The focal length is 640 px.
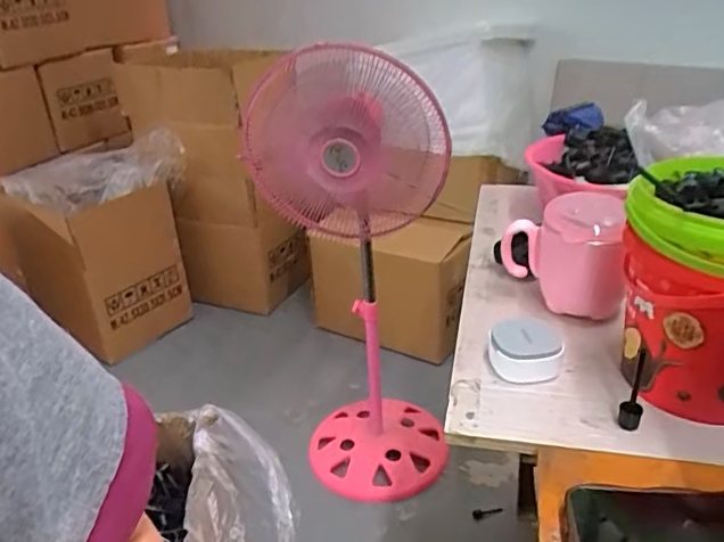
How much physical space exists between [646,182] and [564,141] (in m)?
0.320

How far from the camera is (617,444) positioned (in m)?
0.433

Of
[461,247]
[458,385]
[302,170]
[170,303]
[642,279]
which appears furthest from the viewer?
[170,303]

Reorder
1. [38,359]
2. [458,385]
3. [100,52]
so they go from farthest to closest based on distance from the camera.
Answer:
1. [100,52]
2. [458,385]
3. [38,359]

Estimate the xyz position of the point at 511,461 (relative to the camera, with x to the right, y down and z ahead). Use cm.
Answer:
(30.5, 38.8, 130.5)

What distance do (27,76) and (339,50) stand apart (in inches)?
63.22

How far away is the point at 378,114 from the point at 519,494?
0.769 m

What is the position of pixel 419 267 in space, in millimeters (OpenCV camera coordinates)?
(141, -10, 1576)

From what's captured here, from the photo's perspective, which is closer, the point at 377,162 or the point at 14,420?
the point at 14,420

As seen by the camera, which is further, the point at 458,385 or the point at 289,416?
the point at 289,416

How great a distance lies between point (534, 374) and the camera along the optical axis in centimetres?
48.7

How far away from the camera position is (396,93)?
3.271ft

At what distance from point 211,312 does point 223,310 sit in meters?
0.045

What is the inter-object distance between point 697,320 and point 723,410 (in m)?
0.078

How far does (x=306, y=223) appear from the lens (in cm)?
112.1

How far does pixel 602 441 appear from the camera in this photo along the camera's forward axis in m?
0.437

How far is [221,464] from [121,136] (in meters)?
1.782

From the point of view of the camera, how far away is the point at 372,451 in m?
1.359

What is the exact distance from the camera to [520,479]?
125.9 centimetres

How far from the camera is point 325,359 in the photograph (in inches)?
67.73

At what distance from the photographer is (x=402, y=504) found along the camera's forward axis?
1.281 meters

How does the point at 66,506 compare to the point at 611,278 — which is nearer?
the point at 66,506

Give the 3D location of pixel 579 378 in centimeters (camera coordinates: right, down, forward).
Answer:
(17.0, 8.4, 49.9)
